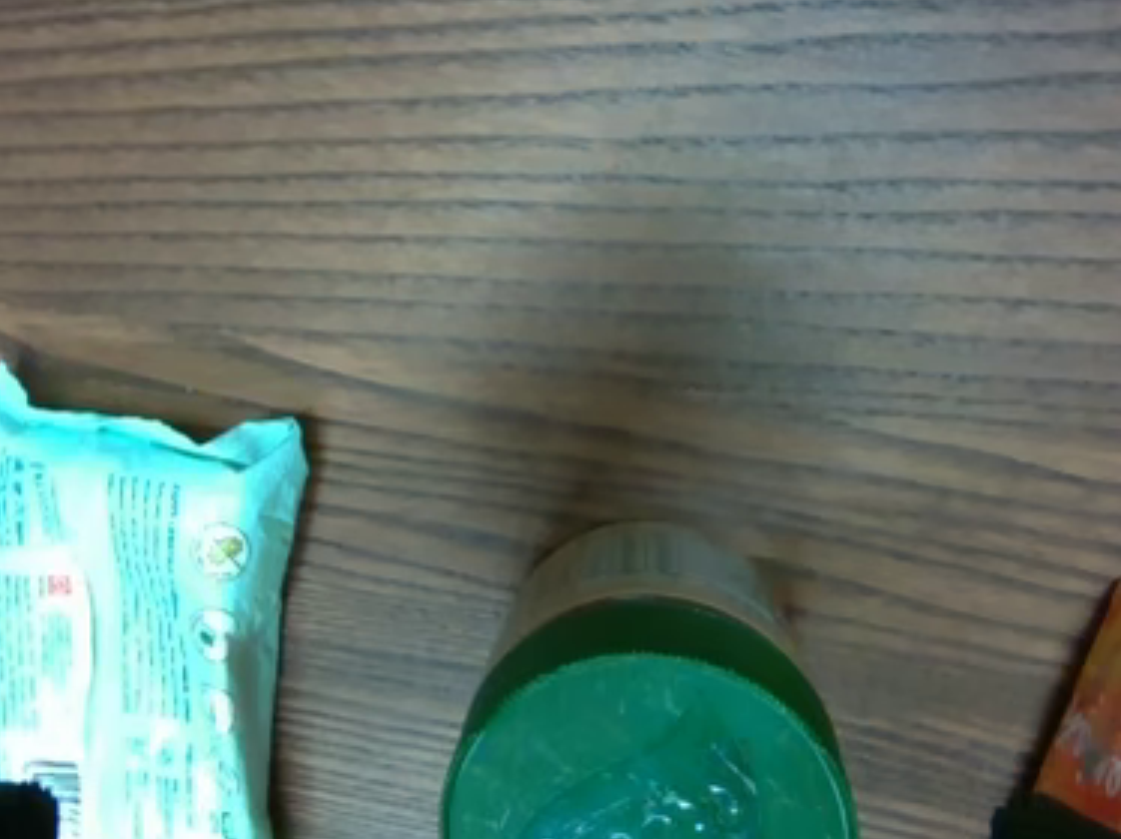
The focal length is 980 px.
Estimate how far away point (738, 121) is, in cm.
20.6
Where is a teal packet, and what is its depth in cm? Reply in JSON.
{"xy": [136, 519], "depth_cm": 21.4}
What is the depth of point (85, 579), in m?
0.224
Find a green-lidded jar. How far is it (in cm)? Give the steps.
Pixel: (648, 828)
Endpoints: (451, 773), (843, 773)
Span in the image = 843 − 451 = 392 px
Real span ≈ 5.9 cm
Depth = focal length × real span / span in the image = 980 × 5.9 / 392 = 14.8 cm
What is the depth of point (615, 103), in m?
0.208
